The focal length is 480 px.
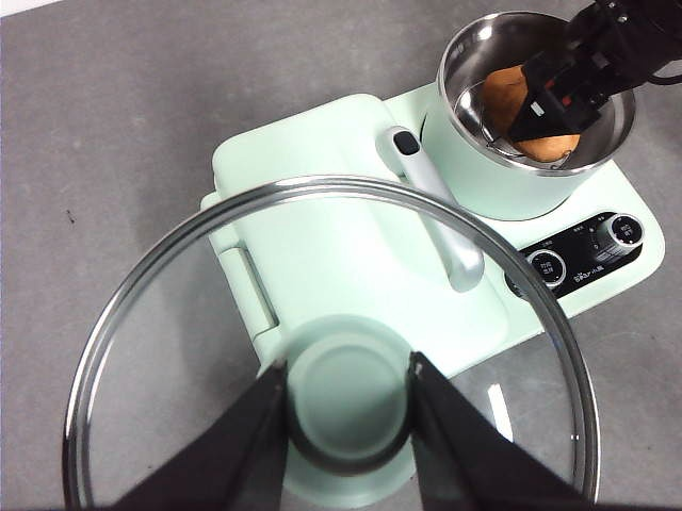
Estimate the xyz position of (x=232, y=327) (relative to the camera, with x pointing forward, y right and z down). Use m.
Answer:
(0.444, -0.106, 0.066)

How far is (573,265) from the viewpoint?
42.1cm

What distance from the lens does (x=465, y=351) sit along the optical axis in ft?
1.182

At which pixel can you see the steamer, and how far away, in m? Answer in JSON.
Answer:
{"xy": [501, 176], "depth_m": 0.373}

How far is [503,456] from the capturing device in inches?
3.02

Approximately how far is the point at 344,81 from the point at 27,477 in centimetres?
48.4

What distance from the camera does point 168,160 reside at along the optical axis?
502mm

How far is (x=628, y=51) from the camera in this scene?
1.076 feet

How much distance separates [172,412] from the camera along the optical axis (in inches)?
16.34

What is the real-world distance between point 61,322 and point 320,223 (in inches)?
9.99

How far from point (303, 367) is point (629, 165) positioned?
543mm

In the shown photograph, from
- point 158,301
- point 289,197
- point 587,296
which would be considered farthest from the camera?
point 158,301

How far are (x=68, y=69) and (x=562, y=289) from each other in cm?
55.5

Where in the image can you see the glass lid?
(192,318)

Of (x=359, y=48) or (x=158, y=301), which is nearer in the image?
(x=158, y=301)

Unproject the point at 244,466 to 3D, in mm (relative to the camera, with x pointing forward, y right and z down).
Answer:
(81, -17, 35)

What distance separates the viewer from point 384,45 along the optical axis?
0.575 m

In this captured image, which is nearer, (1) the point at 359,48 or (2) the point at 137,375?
(2) the point at 137,375

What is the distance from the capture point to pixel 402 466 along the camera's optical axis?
121 mm

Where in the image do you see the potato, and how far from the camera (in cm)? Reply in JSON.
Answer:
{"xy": [499, 89], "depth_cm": 41.1}
